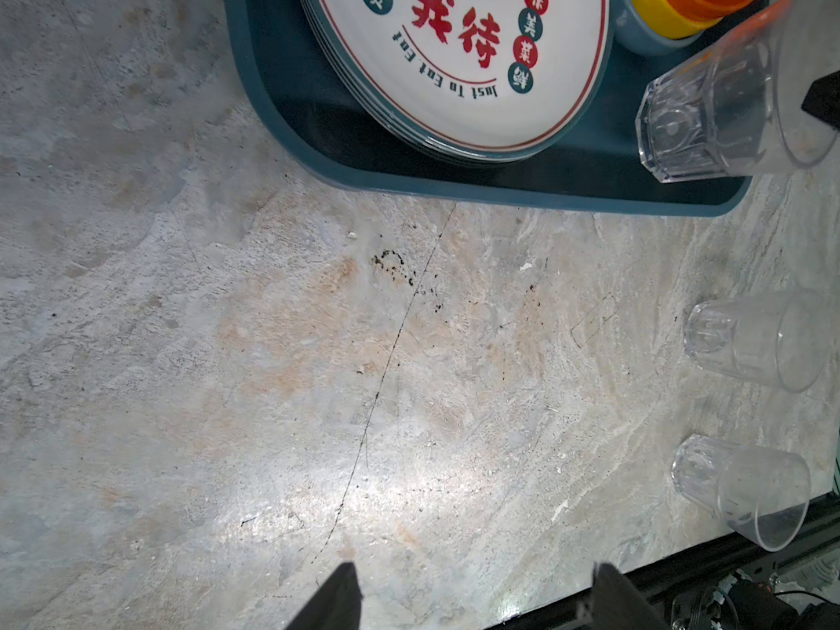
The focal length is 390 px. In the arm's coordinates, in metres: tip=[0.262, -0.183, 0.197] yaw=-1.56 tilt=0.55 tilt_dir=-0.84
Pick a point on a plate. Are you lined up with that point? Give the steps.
Plate: pixel (473, 76)
Spot straight below the gripper: (352, 408)
Gap right in the image ≈ 0.074 m
Gap up in the image ≈ 0.197 m
Image right, in the arm's axes = (cos(yaw), sin(yaw)) = (cos(-1.56), sin(-1.56)) = (0.011, -1.000)
Image up, in the arm's axes = (-sin(yaw), cos(yaw)) = (1.000, 0.011)
Move = gap right · image right + gap up · image up = 0.074 · (0.011, -1.000) + 0.197 · (1.000, 0.011) = (0.198, -0.072) m
Target = tip + move = (0.262, -0.183) + (0.198, -0.072) = (0.460, -0.255) m
Length of the move = √(0.198² + (-0.072)²) = 0.211 m
Lined up (within 0.02 m)? 0.211 ≥ 0.02, so no
